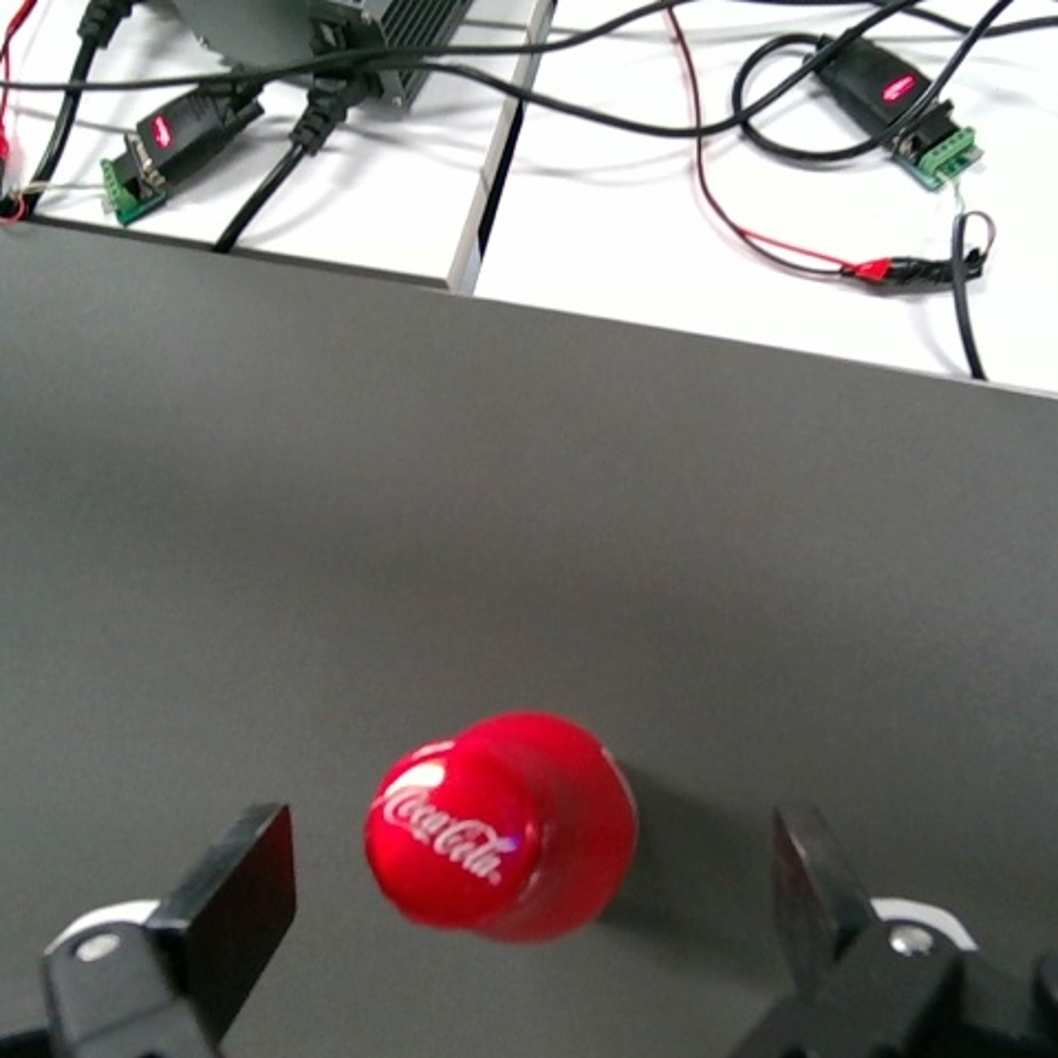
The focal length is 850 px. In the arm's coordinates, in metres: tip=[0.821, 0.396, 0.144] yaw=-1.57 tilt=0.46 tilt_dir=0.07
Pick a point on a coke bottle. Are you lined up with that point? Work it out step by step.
Coke bottle: pixel (503, 827)
Going straight down, the gripper lands at: (523, 821)
Gap right in the picture ≈ 0.000 m
Gap up in the picture ≈ -0.001 m
Picture right, in the arm's axes = (cos(yaw), sin(yaw)) = (cos(-1.57), sin(-1.57)) = (0.001, -1.000)
Picture up, in the arm's axes = (-sin(yaw), cos(yaw)) = (1.000, 0.001)
Move = gap right × picture right + gap up × picture up = 0.000 × (0.001, -1.000) + (-0.001) × (1.000, 0.001) = (-0.001, 0.000) m
Goal = tip + move = (0.821, 0.396) + (-0.001, 0.000) = (0.820, 0.396) m
Distance to move = √((-0.001)² + 0.000²) = 0.001 m
Lined up (within 0.02 m)? 0.001 < 0.02, so yes
